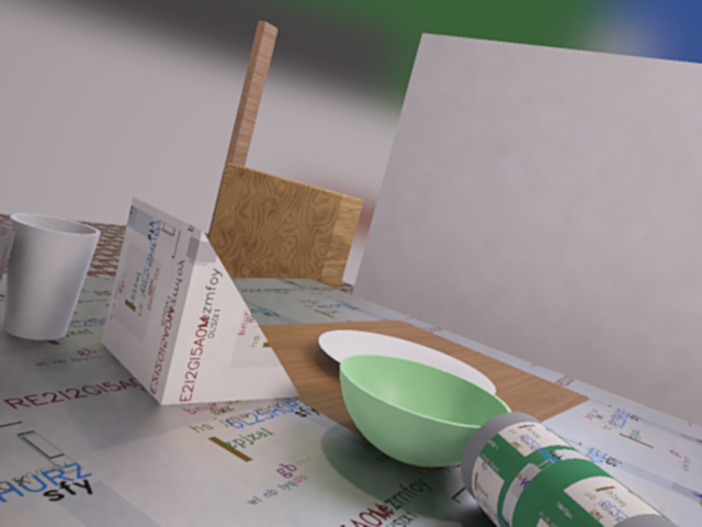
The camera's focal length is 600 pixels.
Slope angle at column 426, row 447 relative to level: 59°
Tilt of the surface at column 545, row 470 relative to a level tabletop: 42°
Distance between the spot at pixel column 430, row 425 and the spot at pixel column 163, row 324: 19.9 cm
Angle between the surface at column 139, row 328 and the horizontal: 90°
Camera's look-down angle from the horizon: 7°
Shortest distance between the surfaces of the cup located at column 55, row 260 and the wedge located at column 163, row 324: 1.9 cm
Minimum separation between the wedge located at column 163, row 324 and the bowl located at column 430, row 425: 4.9 cm
